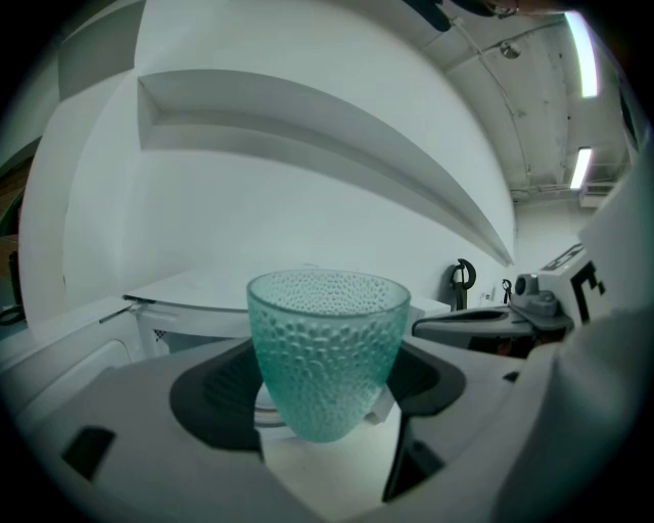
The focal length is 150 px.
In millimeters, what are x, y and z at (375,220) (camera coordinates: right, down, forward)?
(181, -155, 552)

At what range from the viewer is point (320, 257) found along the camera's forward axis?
47.2 cm

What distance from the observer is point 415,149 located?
42.7 centimetres

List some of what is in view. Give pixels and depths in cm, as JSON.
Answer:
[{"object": "ledge", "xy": [336, 134], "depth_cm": 43.2}, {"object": "cup", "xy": [328, 347], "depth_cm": 4.0}]

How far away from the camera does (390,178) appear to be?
573 millimetres

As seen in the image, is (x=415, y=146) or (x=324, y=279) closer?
(x=324, y=279)

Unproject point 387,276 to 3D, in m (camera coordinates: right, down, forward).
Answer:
(0.247, 0.061, 0.602)

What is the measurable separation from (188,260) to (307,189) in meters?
0.39

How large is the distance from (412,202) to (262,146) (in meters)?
0.65

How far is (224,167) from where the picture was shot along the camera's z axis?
1.101ft

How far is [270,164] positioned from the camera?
386 mm

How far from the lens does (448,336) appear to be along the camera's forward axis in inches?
3.91

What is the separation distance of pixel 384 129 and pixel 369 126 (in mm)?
49

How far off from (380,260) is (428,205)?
0.45 metres

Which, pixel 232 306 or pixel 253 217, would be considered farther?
pixel 253 217

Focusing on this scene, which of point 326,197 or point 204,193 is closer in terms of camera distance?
point 204,193

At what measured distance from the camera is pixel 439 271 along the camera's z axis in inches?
30.90

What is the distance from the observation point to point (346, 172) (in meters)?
0.49
